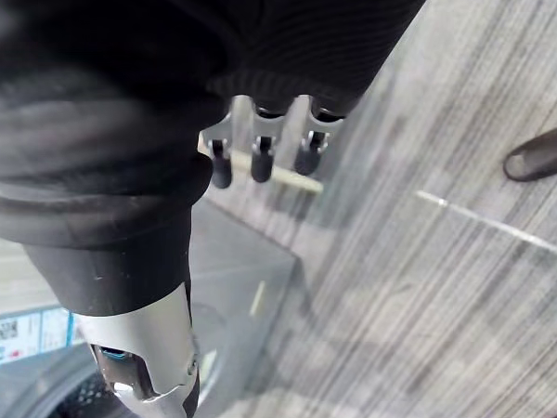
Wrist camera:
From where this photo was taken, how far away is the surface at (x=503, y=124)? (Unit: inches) roughly 20.4in
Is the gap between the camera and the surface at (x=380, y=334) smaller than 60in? yes
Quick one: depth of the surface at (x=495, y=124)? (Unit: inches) roughly 20.7in
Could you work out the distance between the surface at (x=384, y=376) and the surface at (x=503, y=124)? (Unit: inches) roughly 22.6in
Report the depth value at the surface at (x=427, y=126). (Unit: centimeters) roughly 58.5cm
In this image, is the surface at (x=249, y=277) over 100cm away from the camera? no
